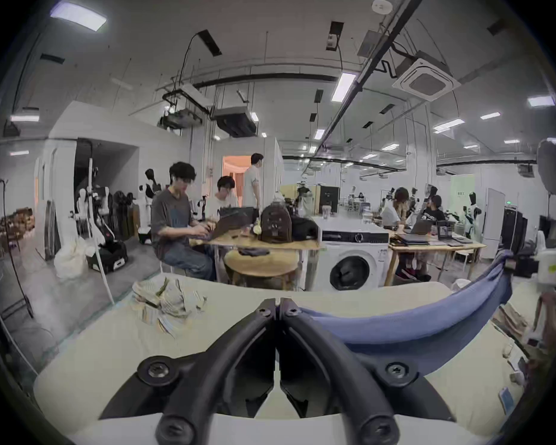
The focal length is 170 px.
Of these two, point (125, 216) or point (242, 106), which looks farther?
point (242, 106)

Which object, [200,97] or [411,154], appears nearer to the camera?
[200,97]

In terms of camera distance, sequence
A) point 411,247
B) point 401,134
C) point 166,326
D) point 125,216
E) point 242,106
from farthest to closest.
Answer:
point 401,134, point 242,106, point 125,216, point 411,247, point 166,326

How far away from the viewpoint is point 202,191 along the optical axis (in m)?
5.382

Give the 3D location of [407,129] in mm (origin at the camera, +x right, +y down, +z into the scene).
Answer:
(5029, -3619, 4713)

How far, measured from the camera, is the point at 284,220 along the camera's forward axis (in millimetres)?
1202

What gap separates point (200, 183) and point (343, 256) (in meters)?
5.396

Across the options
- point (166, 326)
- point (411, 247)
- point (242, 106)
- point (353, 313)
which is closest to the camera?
point (166, 326)

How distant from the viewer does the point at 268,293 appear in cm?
86.2

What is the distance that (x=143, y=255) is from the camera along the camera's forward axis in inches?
96.20

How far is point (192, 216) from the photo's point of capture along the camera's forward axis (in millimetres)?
1556

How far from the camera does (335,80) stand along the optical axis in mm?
2679

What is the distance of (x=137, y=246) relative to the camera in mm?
2783

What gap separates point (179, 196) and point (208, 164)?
15.694 feet

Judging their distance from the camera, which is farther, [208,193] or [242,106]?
[208,193]

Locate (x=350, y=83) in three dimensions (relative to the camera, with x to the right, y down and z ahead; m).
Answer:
(1.456, -2.768, 2.469)

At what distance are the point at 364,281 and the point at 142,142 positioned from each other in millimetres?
5493

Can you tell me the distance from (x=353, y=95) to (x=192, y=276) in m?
4.737

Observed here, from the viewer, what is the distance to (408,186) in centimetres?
530.9

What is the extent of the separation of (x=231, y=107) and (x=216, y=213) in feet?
12.920

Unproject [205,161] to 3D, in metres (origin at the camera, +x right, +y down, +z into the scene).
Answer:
(-2.511, -2.130, 5.377)

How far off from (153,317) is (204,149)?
586.0cm

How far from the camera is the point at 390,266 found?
4.117 feet
